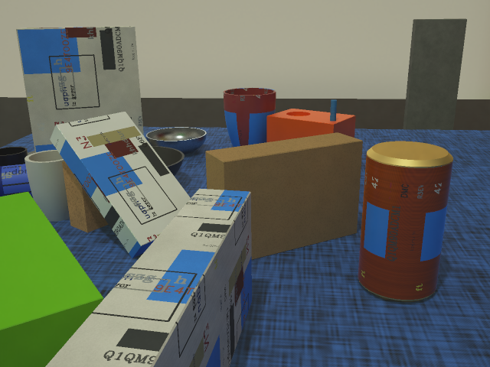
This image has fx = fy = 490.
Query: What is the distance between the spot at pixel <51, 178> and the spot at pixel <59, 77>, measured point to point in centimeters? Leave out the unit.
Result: 25
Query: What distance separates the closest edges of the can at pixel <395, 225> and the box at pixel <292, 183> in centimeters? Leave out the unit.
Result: 7
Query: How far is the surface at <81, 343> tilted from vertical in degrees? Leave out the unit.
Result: 90
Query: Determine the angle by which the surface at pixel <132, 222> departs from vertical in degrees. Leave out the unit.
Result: 49
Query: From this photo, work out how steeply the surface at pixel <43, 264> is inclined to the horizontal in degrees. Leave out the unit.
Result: 0
